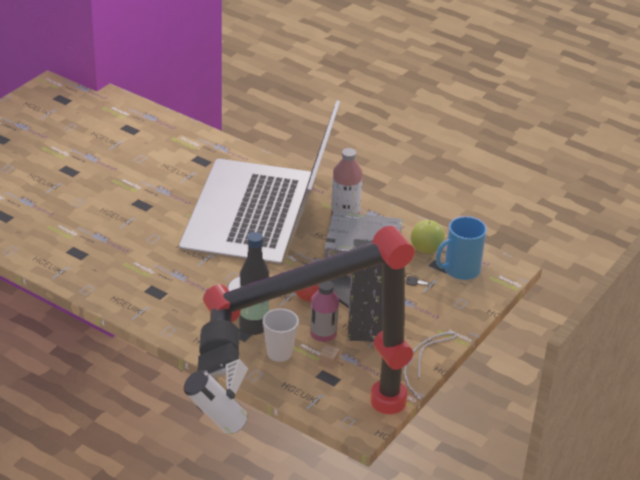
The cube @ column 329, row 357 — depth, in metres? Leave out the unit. 2.89
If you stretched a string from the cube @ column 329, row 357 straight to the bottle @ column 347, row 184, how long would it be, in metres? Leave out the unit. 0.49
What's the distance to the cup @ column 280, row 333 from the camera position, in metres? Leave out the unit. 2.86
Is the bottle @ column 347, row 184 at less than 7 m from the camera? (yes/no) yes
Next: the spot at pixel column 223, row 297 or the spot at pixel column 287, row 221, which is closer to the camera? spot at pixel column 223, row 297
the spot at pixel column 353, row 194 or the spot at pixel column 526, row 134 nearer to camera spot at pixel column 353, row 194
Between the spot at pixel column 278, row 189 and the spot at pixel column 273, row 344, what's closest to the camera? spot at pixel column 273, row 344
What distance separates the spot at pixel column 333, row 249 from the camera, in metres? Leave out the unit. 3.13
